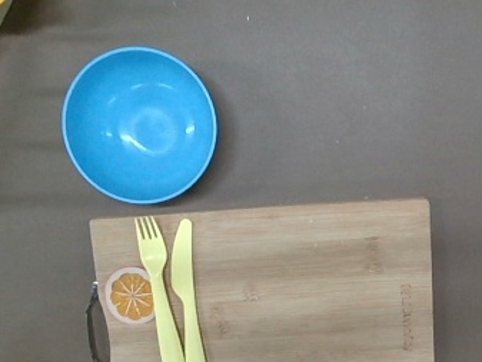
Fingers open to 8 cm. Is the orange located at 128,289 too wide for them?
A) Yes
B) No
B

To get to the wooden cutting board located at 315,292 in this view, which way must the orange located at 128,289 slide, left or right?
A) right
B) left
A

